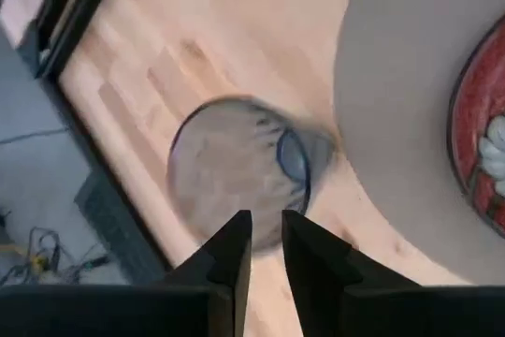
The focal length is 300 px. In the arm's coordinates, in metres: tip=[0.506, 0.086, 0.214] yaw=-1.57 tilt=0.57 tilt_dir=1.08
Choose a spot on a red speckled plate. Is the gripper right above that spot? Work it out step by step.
Red speckled plate: pixel (496, 89)
Going straight down, the gripper lands at: (361, 174)
Offset right in the image ≈ 0.094 m
Offset up in the image ≈ 0.069 m
Image right, in the arm's axes = (cos(yaw), sin(yaw)) = (cos(-1.57), sin(-1.57)) = (0.001, -1.000)
Image up, in the arm's axes = (-sin(yaw), cos(yaw)) = (1.000, 0.001)
Move = offset right · image right + offset up · image up = 0.094 · (0.001, -1.000) + 0.069 · (1.000, 0.001) = (0.069, -0.094) m
Target = tip + move = (0.506, 0.086) + (0.069, -0.094) = (0.575, -0.008) m
Length of the move = √(0.069² + (-0.094)²) = 0.117 m
Lined up (within 0.02 m)? 0.117 ≥ 0.02, so no
